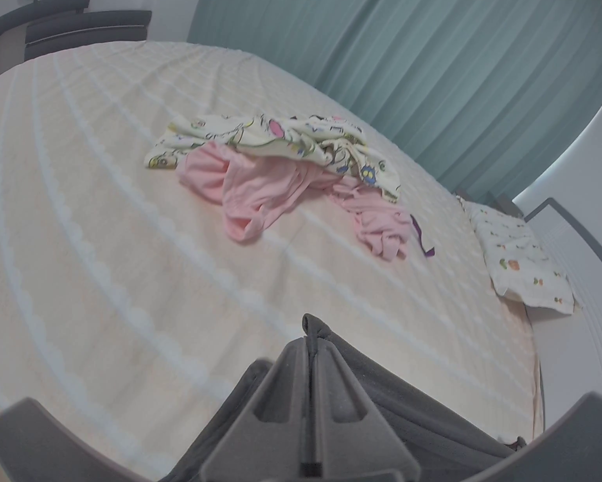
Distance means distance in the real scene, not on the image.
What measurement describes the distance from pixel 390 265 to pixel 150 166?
37.3 cm

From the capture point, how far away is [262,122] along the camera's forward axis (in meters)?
0.233

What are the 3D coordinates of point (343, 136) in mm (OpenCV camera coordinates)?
(65, -162, 290)

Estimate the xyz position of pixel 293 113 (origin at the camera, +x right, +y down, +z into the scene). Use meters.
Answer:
(-0.023, -0.373, 0.536)

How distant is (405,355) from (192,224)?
0.295 meters

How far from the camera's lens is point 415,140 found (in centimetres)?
118.0

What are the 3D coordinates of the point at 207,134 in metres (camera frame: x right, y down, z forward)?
(-0.137, -0.154, 0.260)

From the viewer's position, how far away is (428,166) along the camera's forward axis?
123.7cm

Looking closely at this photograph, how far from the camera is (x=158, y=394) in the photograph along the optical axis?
10.8cm

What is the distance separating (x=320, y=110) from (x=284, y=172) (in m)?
0.629

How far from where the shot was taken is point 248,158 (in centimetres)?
22.0

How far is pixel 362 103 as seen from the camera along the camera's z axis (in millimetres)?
1191

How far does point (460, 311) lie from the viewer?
0.327m

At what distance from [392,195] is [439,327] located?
0.233 metres

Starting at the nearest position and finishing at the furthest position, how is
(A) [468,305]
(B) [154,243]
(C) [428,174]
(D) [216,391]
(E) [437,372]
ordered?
(D) [216,391], (B) [154,243], (E) [437,372], (A) [468,305], (C) [428,174]

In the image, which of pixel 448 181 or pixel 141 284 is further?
pixel 448 181

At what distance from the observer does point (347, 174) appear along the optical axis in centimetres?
31.3

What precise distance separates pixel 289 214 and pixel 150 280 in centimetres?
18.3

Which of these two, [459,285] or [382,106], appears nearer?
[459,285]

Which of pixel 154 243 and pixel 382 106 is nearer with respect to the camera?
pixel 154 243

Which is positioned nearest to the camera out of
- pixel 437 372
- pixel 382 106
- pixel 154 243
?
pixel 154 243

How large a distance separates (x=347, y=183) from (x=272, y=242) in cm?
16.9

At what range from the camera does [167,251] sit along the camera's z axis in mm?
173
